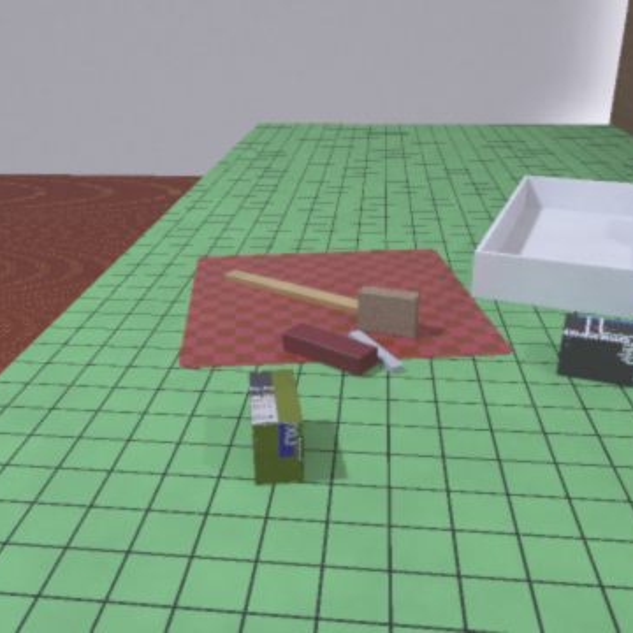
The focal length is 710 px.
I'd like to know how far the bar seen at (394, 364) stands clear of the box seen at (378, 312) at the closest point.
around 1.1 cm
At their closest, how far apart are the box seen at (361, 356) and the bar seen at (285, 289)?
around 7.3 cm
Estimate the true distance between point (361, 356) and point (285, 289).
around 17.9 cm
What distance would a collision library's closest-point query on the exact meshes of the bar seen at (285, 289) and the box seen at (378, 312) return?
around 1.0 cm
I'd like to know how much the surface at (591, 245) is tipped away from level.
around 0°
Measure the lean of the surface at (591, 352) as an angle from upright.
around 0°
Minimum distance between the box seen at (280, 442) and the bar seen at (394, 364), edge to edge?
around 10.2 cm
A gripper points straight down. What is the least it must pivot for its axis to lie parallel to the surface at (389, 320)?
around 0°
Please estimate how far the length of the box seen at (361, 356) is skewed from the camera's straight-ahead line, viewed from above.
around 52°
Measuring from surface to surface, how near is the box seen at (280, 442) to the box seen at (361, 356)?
around 8.1 cm
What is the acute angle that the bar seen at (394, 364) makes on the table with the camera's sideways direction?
around 65°
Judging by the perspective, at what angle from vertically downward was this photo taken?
around 66°
